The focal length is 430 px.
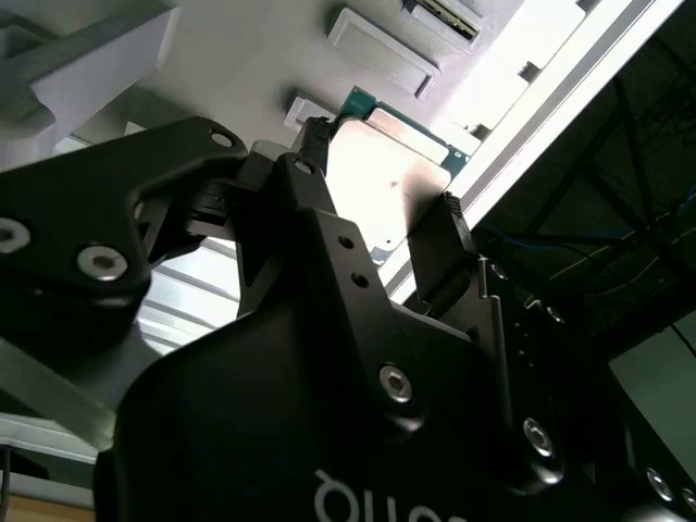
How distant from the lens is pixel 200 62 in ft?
0.726

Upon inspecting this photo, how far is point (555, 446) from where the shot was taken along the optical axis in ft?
0.248

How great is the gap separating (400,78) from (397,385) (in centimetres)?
18.6

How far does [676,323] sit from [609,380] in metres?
1.220

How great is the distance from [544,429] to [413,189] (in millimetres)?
94

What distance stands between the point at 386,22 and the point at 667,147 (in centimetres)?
124.8

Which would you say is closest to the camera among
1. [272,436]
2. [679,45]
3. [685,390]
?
[272,436]

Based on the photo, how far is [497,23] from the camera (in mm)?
213

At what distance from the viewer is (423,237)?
0.157m

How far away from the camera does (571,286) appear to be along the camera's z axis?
1.415 meters

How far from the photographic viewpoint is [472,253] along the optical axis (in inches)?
5.40

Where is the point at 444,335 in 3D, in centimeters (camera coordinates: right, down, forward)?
(2.2, 1.7, 9.7)

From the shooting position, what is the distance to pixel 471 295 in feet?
0.390

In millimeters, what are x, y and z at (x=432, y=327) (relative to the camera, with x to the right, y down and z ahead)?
(19, 15, 97)

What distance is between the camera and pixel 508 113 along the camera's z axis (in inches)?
9.77

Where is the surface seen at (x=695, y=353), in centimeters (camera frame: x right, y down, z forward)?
(83.7, 22.6, 101.9)

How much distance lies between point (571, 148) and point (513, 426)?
121.9 centimetres

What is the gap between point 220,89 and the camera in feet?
0.755

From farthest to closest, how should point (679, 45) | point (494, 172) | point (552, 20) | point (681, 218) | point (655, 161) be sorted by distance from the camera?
point (681, 218), point (655, 161), point (679, 45), point (494, 172), point (552, 20)

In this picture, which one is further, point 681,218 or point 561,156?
point 681,218

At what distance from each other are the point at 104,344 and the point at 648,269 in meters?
1.652

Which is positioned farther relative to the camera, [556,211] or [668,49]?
[556,211]
